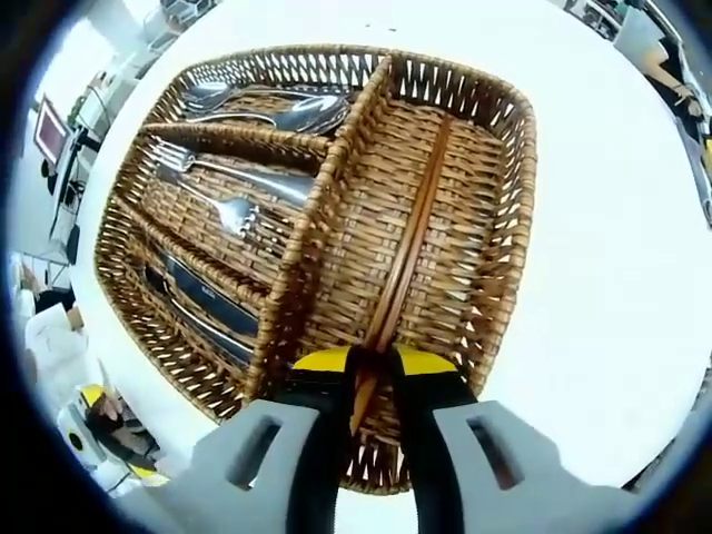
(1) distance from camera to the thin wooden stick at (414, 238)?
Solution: Somewhere near 5.0 inches.
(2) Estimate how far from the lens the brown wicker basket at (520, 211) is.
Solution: Roughly 3.5 inches.
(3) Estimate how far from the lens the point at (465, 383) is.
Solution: Looks like 2.8 inches.
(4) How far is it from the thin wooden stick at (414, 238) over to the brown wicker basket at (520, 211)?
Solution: Approximately 2.3 inches.
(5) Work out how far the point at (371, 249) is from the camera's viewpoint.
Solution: About 5.2 inches.
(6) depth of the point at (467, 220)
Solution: It's roughly 5.1 inches from the lens.
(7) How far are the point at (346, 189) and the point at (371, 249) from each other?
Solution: Best guess: 1.5 inches.
